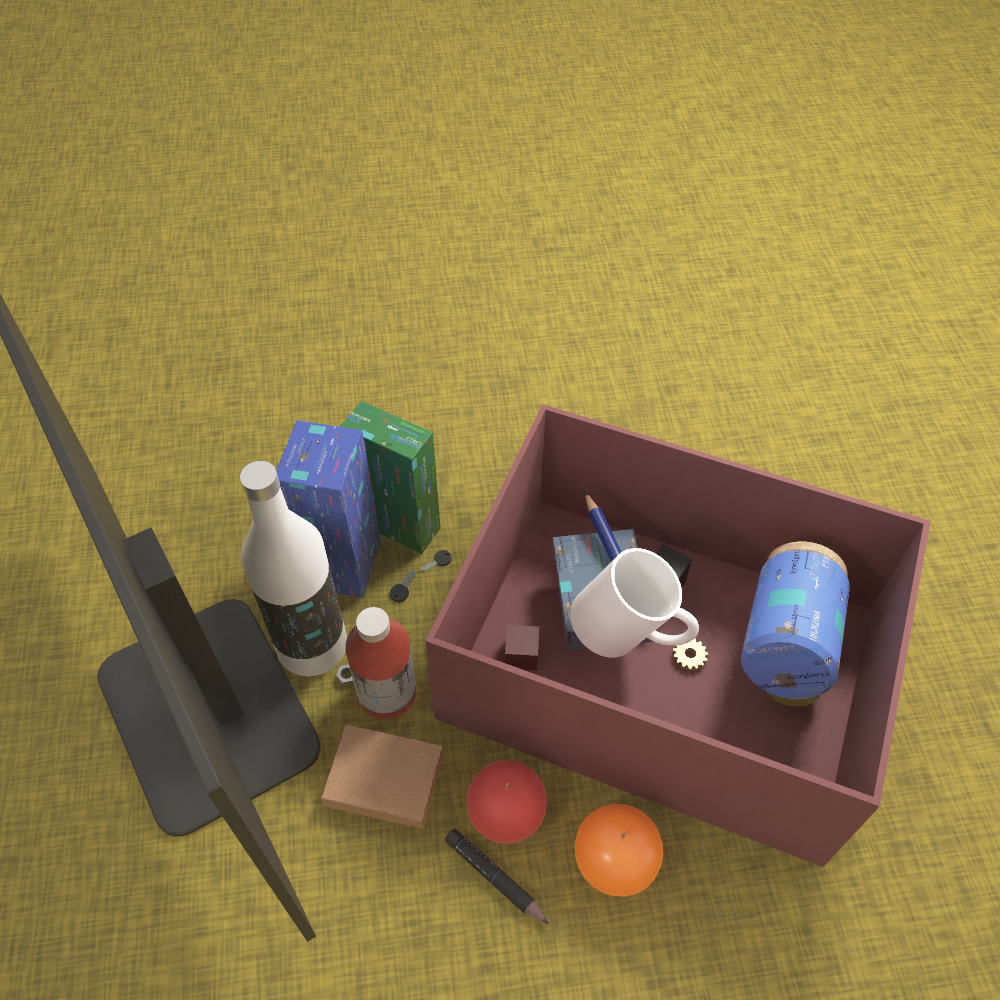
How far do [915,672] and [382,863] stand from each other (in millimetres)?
585

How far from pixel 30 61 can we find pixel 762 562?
1.51 m

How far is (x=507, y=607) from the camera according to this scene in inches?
43.32

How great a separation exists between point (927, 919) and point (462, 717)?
18.37 inches

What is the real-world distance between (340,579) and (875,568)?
56.6 centimetres

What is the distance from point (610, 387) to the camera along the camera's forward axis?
4.246 feet

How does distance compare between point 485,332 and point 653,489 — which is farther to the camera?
point 485,332

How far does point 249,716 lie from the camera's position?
3.337 feet

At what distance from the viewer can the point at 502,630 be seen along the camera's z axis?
3.555ft

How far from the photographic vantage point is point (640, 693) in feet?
3.42

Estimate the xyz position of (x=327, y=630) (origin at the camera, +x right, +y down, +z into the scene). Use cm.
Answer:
(-17.2, 13.0, 100.1)

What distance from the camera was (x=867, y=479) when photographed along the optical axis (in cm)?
120.9

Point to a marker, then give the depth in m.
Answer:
(602,529), 1.041 m

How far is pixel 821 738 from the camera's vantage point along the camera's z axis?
3.324ft

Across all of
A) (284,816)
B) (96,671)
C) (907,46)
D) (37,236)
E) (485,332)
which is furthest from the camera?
(907,46)

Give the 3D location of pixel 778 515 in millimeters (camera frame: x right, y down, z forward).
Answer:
(289, 16, 1037)

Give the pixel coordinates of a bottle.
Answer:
[381,664]

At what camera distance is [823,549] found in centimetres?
99.5

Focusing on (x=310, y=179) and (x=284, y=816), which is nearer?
(x=284, y=816)
